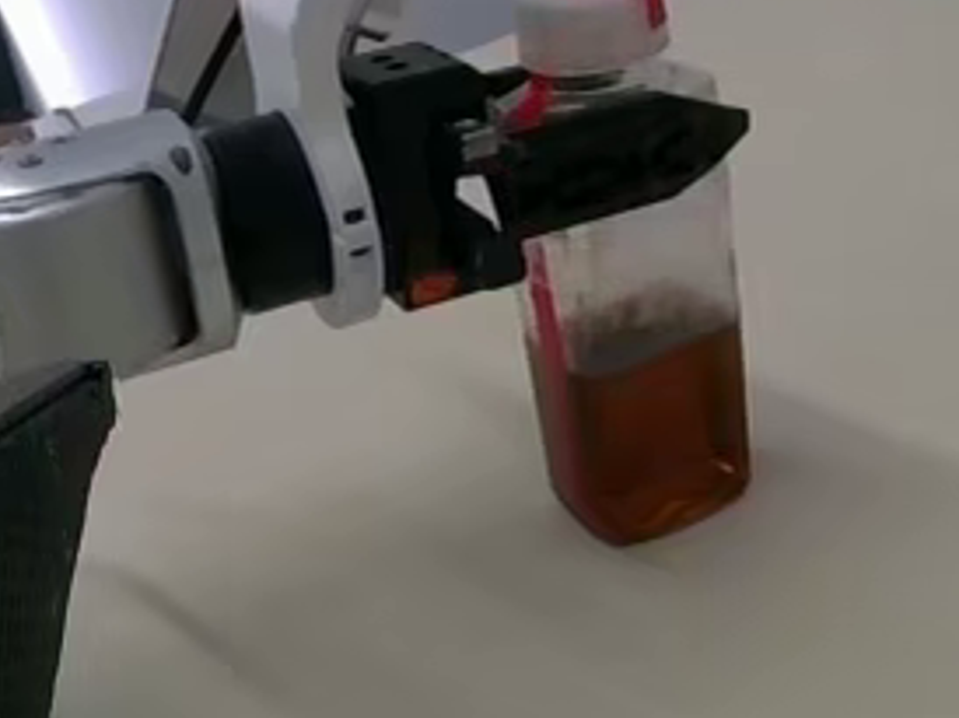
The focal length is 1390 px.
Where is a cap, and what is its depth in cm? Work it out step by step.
Location: (582, 19)
Endpoints: (515, 26), (662, 16)
Size in pixels = sqrt((662 - 515)^2 + (26 - 16)^2) = 147 px
True size: about 3.8 cm
Depth = focal length * true size / size in pixels = 1390 * 3.8 / 147 = 35.9 cm
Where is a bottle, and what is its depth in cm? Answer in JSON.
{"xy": [631, 299], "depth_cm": 36.7}
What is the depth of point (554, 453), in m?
0.399
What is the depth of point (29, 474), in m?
0.084
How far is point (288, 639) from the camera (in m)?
0.386
